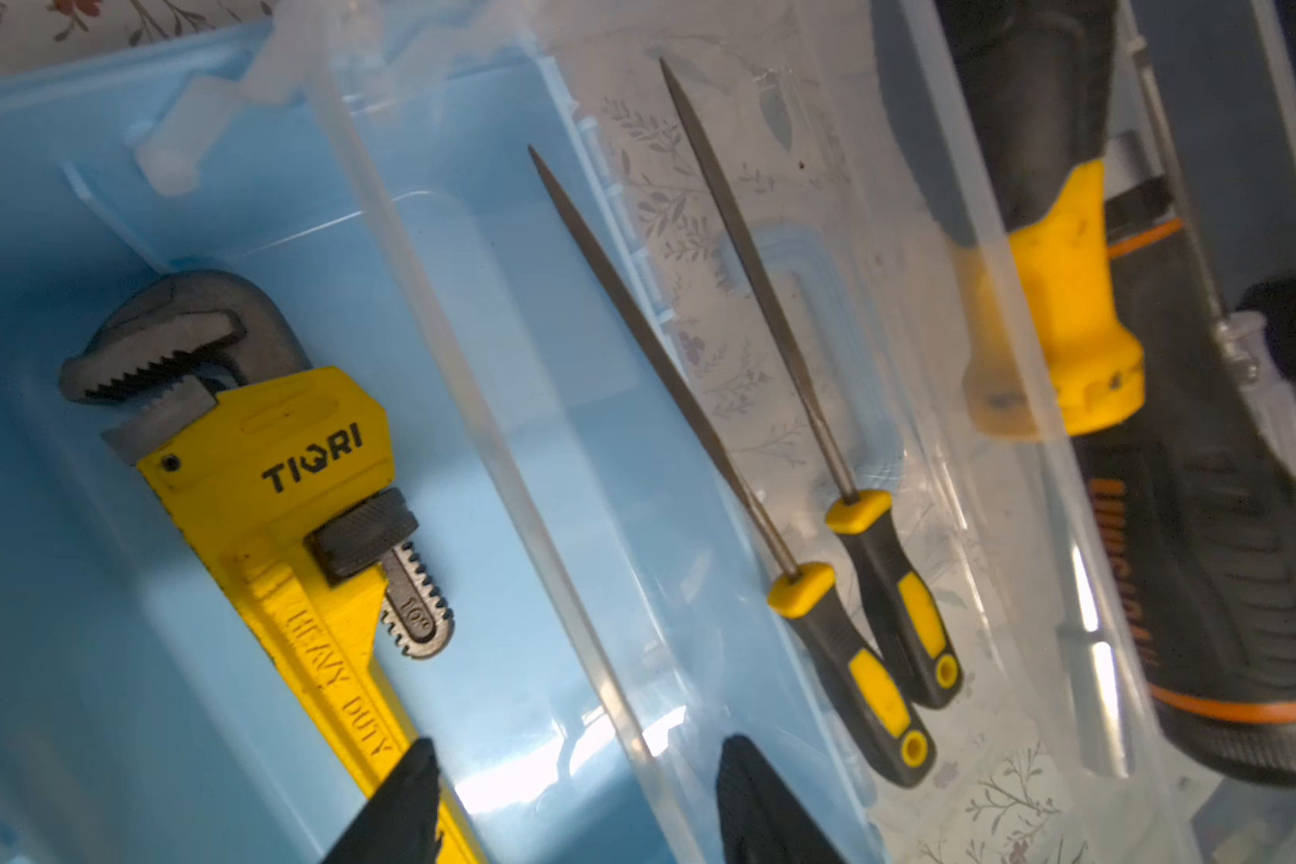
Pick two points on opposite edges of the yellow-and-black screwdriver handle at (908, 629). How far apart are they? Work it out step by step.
Physical size ≈ 6.0 cm
Edges: (855, 501), (941, 708)
Size in the image = √((941 - 855)² + (708 - 501)²) = 224 px
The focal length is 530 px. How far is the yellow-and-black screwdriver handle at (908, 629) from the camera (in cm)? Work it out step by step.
Depth = focal length · physical size / size in the image = 530 · 6.0 / 224 = 14.2 cm
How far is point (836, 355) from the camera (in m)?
0.25
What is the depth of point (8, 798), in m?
0.10
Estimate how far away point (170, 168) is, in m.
0.10
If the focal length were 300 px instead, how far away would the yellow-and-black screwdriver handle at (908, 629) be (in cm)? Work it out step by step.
Depth = focal length · physical size / size in the image = 300 · 6.0 / 224 = 8.0 cm
